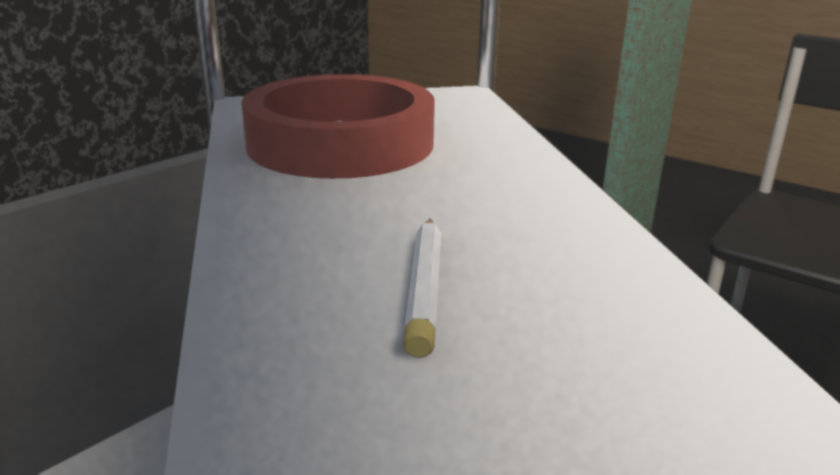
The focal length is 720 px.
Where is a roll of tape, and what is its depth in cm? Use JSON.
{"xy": [339, 140], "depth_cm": 32.4}
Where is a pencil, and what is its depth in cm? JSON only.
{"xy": [423, 292], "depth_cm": 22.6}
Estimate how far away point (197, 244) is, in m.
0.272
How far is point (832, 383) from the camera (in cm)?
188.6
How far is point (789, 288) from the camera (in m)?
2.319
